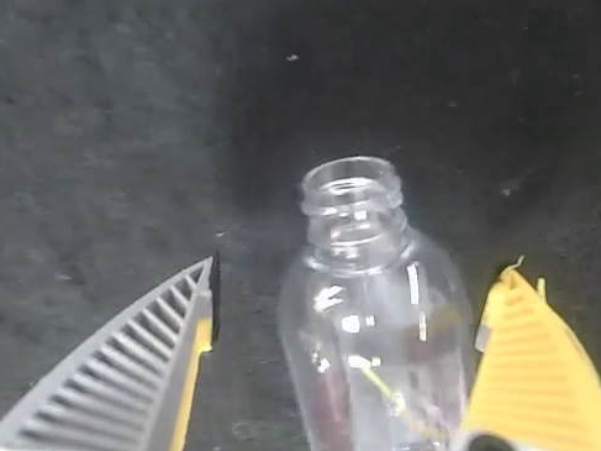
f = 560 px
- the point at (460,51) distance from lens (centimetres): 12.5
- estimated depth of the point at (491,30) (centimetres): 12.3
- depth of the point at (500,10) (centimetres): 12.1
